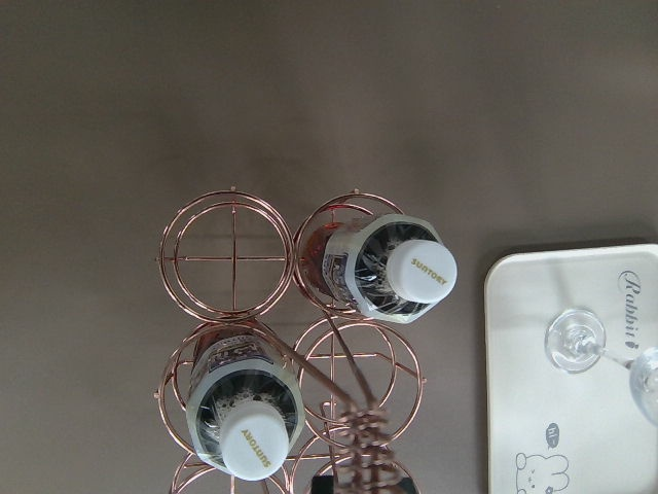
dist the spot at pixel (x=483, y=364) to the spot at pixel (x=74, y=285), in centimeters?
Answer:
roughly 41.2cm
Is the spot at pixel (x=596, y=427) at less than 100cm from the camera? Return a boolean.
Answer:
true
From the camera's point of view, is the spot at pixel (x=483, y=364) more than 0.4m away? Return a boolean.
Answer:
true
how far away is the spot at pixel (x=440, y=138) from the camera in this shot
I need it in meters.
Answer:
roughly 0.478m
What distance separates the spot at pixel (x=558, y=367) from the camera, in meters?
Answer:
roughly 0.517m
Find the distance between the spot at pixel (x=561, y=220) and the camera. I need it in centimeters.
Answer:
roughly 50.5cm
